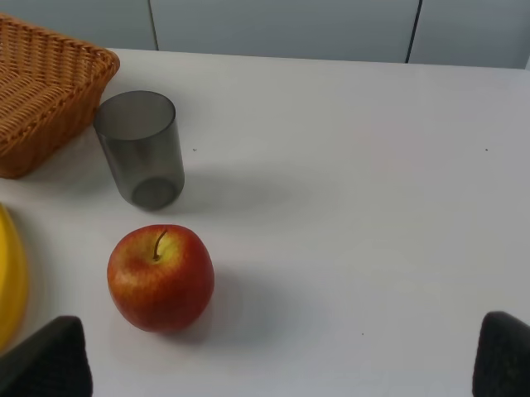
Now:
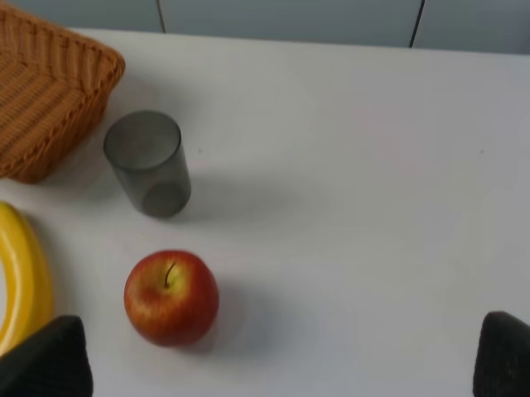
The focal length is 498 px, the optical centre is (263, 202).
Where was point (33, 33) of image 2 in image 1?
[28, 39]
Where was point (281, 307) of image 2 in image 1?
[281, 294]
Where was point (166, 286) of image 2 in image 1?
[156, 258]
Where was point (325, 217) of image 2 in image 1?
[327, 208]
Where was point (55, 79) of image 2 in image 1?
[47, 84]
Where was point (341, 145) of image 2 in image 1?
[340, 143]
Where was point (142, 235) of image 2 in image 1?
[131, 226]
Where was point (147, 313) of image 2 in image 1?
[133, 282]
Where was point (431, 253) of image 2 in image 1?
[442, 240]
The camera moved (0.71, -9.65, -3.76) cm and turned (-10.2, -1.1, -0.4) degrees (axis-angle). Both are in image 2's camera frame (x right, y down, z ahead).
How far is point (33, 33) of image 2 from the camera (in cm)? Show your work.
In image 1: (28, 39)
Lens distortion: small
Without the rotation = (28, 39) rotated by (10.2, 1.1, 0.4) degrees = (23, -66)
Parallax in y = -66 - 33 = -99 px
Pixels from centre = -66 - 202 = -268 px
Depth = (focal length * move down - pixels from centre * move ahead) / parallax = (498 * (-9.65) - (-268) * (-3.76)) / (-99) = (-4805.7 - 1007.68) / (-99) = -5813.38 / (-99) = 58.7 cm
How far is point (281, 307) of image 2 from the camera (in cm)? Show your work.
In image 1: (281, 294)
Lens distortion: small
Without the rotation = (281, 294) rotated by (10.2, 1.1, 0.4) degrees = (290, 205)
Parallax in y = 205 - 307 = -102 px
Pixels from centre = 205 - 202 = 3 px
Depth = (focal length * move down - pixels from centre * move ahead) / parallax = (498 * (-9.65) - 3 * (-3.76)) / (-102) = (-4805.7 - (-11.28)) / (-102) = -4794.42 / (-102) = 47.0 cm
